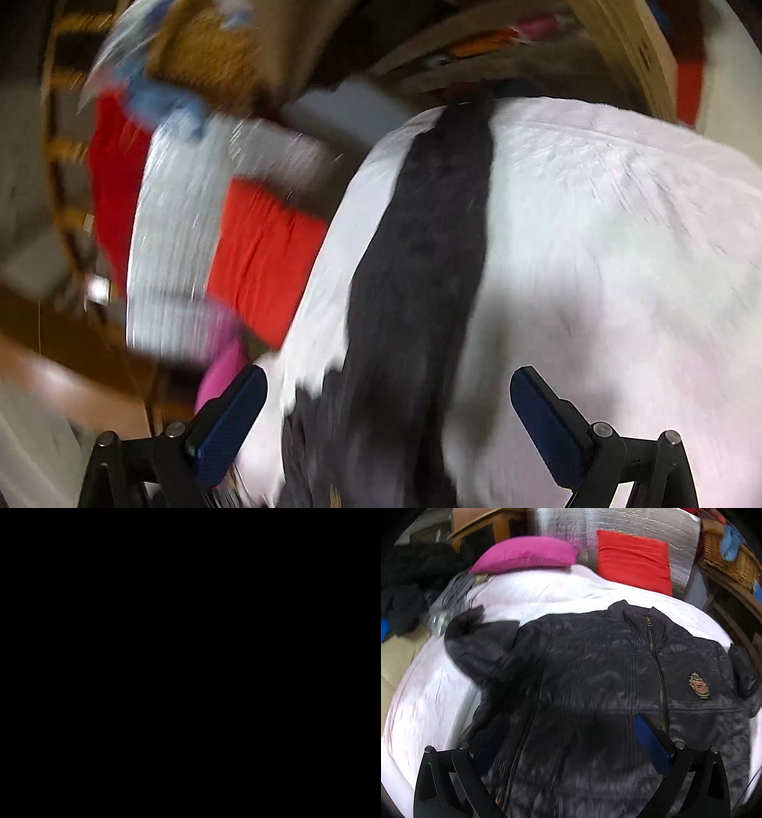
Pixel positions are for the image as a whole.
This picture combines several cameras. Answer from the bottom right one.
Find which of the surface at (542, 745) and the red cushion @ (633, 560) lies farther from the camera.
the red cushion @ (633, 560)

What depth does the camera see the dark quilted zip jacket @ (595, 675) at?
210 mm

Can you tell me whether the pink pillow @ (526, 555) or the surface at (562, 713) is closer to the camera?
the surface at (562, 713)

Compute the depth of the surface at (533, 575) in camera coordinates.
414 mm

